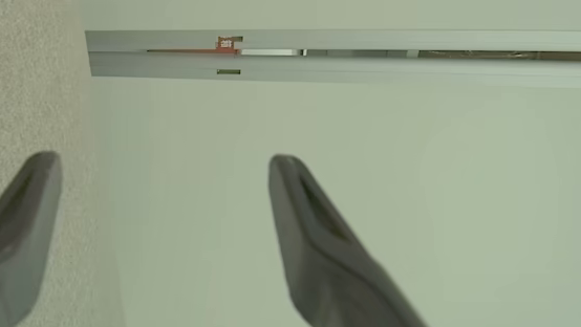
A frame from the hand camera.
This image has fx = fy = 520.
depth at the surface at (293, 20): 71.8cm
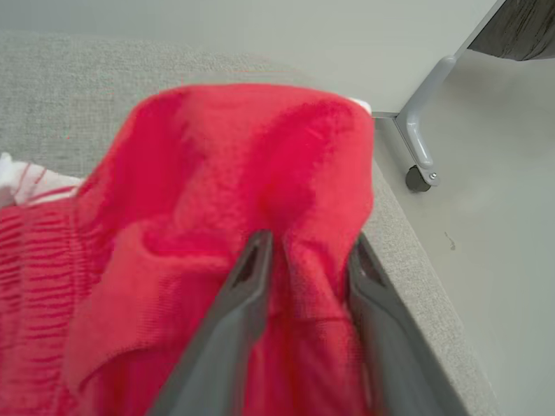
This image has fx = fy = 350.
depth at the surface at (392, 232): 23.1cm
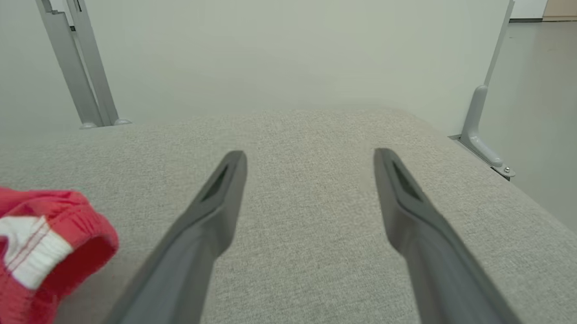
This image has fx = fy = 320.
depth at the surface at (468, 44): 79.1cm
